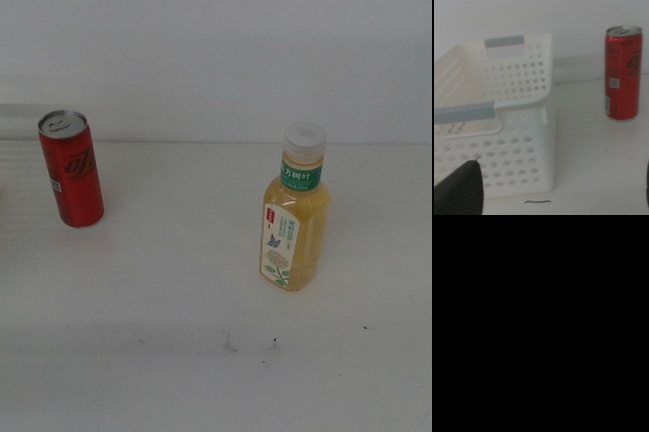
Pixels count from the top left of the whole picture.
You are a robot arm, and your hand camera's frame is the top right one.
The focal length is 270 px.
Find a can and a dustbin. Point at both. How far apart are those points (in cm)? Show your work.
Can: pixel (623, 73), depth ≈ 40.9 cm
Dustbin: pixel (514, 137), depth ≈ 27.2 cm
Difference across the image ≈ 16.5 cm
Depth difference = 40.9 - 27.2 = 13.7 cm
Total distance = sqrt(difference across the image^2 + depth difference^2) = sqrt(16.5^2 + 13.7^2) = 21.4 cm
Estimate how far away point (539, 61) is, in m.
0.50
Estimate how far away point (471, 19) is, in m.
0.56
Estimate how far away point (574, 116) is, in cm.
50.6
